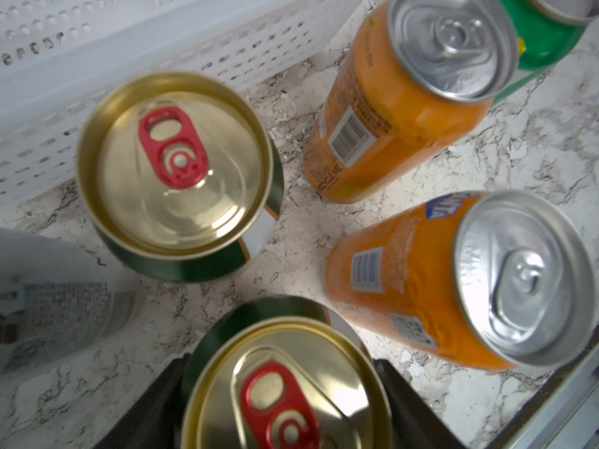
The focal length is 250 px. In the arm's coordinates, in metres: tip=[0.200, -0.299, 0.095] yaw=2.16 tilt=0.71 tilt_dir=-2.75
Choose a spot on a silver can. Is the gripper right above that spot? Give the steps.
Silver can: pixel (522, 262)
Spot straight below the gripper: (277, 371)
Offset right in the image ≈ 0.078 m
Offset up in the image ≈ 0.036 m
Image right, in the arm's axes = (cos(yaw), sin(yaw)) = (cos(2.16), sin(2.16)) = (-0.556, 0.831)
Image up, in the arm's axes = (-sin(yaw), cos(yaw)) = (-0.831, -0.556)
Move = offset right × image right + offset up × image up = 0.078 × (-0.556, 0.831) + 0.036 × (-0.831, -0.556) = (-0.073, 0.045) m
Goal = tip + move = (0.200, -0.299) + (-0.073, 0.045) = (0.127, -0.254) m
Length of the move = √((-0.073)² + 0.045²) = 0.086 m
Lined up (within 0.02 m)? 0.086 ≥ 0.02, so no
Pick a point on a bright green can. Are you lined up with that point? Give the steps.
Bright green can: pixel (549, 22)
Spot straight below the gripper: (277, 371)
Offset right in the image ≈ 0.119 m
Offset up in the image ≈ 0.136 m
Image right, in the arm's axes = (cos(yaw), sin(yaw)) = (cos(2.16), sin(2.16)) = (-0.556, 0.831)
Image up, in the arm's axes = (-sin(yaw), cos(yaw)) = (-0.831, -0.556)
Move = offset right × image right + offset up × image up = 0.119 × (-0.556, 0.831) + 0.136 × (-0.831, -0.556) = (-0.179, 0.023) m
Goal = tip + move = (0.200, -0.299) + (-0.179, 0.023) = (0.021, -0.276) m
Length of the move = √((-0.179)² + 0.023²) = 0.180 m
Lined up (within 0.02 m)? 0.180 ≥ 0.02, so no
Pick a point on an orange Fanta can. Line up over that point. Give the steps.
Orange Fanta can: pixel (467, 278)
Spot straight below the gripper: (277, 371)
Offset right in the image ≈ 0.058 m
Offset up in the image ≈ 0.031 m
Image right, in the arm's axes = (cos(yaw), sin(yaw)) = (cos(2.16), sin(2.16)) = (-0.556, 0.831)
Image up, in the arm's axes = (-sin(yaw), cos(yaw)) = (-0.831, -0.556)
Move = offset right × image right + offset up × image up = 0.058 × (-0.556, 0.831) + 0.031 × (-0.831, -0.556) = (-0.058, 0.031) m
Goal = tip + move = (0.200, -0.299) + (-0.058, 0.031) = (0.142, -0.268) m
Length of the move = √((-0.058)² + 0.031²) = 0.066 m
Lined up to begin with (within 0.02 m)? 0.066 ≥ 0.02, so no
